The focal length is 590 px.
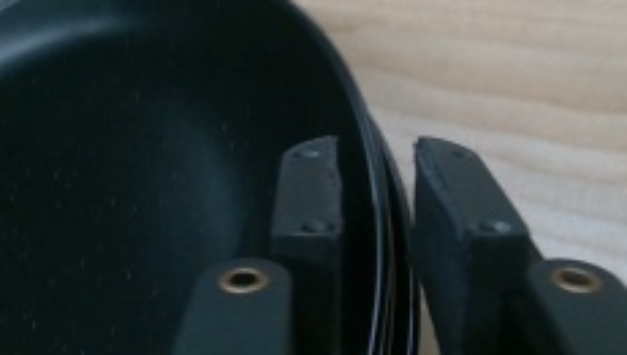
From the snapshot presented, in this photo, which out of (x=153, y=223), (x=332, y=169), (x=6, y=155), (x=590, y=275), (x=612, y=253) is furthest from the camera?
(x=6, y=155)

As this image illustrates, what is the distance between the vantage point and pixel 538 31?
17.5cm

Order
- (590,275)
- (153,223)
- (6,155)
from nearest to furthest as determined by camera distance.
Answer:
(590,275) < (153,223) < (6,155)

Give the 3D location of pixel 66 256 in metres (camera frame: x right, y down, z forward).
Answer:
(-0.073, 0.023, 0.177)

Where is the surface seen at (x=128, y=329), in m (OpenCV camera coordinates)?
(-0.048, 0.040, 0.158)

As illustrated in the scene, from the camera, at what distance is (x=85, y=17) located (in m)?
0.20

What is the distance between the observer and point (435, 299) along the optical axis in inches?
3.47

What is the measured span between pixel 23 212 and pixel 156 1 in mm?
78

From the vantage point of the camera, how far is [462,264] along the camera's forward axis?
0.07 metres

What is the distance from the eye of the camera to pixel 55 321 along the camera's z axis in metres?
0.17

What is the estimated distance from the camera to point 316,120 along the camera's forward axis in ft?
0.45

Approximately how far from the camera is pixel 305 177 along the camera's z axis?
0.09 meters

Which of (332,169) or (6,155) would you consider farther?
(6,155)

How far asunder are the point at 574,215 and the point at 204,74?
109mm

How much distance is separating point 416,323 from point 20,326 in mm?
125

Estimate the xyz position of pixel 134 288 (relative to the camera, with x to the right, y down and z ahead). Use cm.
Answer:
(-4.9, 3.1, 16.5)

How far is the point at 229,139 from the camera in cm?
16.7

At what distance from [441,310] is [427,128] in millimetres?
95

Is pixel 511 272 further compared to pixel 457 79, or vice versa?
pixel 457 79

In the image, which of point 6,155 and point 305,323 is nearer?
point 305,323

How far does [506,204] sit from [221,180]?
101 millimetres

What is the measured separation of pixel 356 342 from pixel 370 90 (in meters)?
0.11

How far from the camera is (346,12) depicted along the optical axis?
0.21 meters
